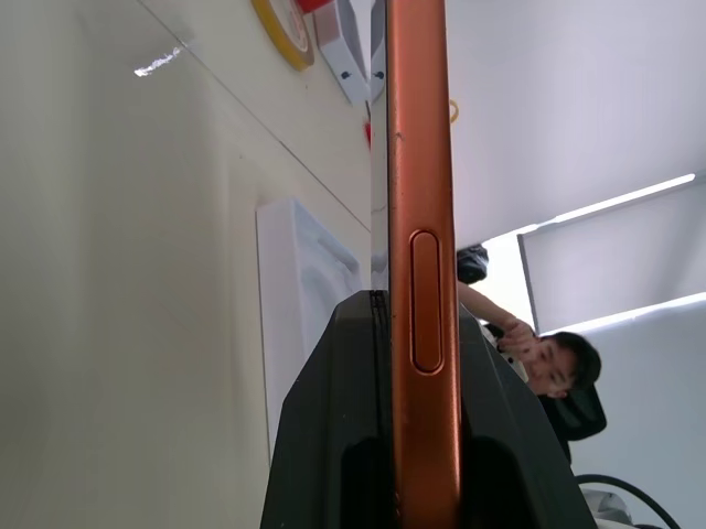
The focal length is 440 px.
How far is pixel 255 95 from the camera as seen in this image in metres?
0.271

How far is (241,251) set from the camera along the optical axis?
20.0 cm

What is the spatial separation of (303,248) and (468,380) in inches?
7.90

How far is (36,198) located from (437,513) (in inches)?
4.72

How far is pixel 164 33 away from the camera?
0.642ft

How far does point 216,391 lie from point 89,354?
0.169 feet

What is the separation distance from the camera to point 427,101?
0.216 ft

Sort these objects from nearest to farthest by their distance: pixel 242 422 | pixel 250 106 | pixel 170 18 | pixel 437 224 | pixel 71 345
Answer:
pixel 437 224 → pixel 71 345 → pixel 242 422 → pixel 170 18 → pixel 250 106

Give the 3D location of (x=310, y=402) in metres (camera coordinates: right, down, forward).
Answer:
(-0.007, 0.021, 0.067)

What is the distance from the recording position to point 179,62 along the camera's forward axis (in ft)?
0.655

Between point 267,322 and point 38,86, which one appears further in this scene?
point 267,322

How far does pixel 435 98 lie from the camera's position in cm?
6.6

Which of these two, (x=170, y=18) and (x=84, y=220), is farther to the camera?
(x=170, y=18)

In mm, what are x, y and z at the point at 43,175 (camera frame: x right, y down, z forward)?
(-84, -24, 116)

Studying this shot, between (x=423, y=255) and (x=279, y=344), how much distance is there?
0.149 metres

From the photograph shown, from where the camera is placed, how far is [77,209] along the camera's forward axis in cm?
12.3

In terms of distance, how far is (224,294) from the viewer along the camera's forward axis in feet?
0.583

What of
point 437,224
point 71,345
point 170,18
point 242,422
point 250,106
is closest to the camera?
point 437,224

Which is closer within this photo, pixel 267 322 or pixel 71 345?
pixel 71 345

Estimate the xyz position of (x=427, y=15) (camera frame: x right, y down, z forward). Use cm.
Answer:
(1.2, -4.0, 6.8)

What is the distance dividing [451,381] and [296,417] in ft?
0.079

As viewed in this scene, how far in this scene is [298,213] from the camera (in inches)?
9.36

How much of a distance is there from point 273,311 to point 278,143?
129 mm
